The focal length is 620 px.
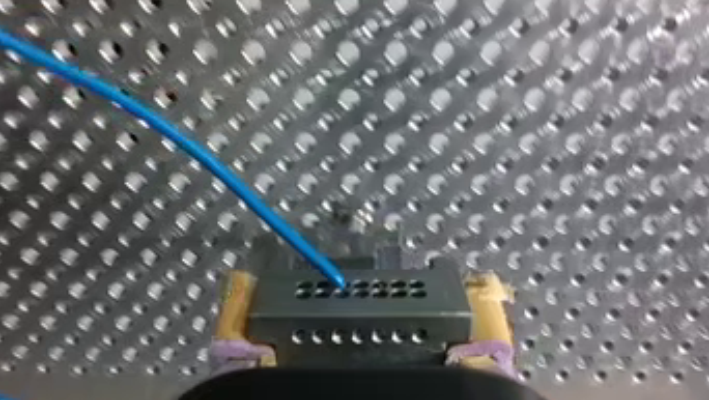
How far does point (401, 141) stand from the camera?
0.918ft

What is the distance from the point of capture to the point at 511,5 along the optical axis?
252mm

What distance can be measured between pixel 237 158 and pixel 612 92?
0.166m

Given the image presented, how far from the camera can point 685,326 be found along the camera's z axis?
1.037 feet

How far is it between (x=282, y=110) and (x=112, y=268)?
12.1cm

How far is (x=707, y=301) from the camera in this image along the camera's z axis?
0.309 metres

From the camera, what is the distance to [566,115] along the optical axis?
271mm

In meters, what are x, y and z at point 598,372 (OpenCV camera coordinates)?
(0.129, 0.091, 0.330)

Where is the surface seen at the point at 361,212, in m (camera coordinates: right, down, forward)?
(0.003, 0.006, 0.294)

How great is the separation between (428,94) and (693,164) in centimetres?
12.3

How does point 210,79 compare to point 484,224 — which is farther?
point 484,224

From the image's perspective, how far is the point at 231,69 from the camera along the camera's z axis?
268 mm

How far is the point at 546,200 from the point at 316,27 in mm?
131

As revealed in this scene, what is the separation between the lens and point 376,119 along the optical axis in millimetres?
277

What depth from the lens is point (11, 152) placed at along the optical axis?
28.7 cm

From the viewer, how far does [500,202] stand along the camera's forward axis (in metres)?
0.293

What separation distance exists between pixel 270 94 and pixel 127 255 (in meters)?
0.112

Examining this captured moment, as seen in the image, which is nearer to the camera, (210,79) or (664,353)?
(210,79)

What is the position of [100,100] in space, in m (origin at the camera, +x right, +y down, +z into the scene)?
(-0.111, -0.043, 0.274)

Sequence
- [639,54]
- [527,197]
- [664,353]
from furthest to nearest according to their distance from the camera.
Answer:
[664,353]
[527,197]
[639,54]

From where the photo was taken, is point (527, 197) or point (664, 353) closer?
point (527, 197)

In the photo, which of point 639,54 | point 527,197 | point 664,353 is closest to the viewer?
point 639,54

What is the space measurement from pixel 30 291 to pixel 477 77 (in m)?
0.245
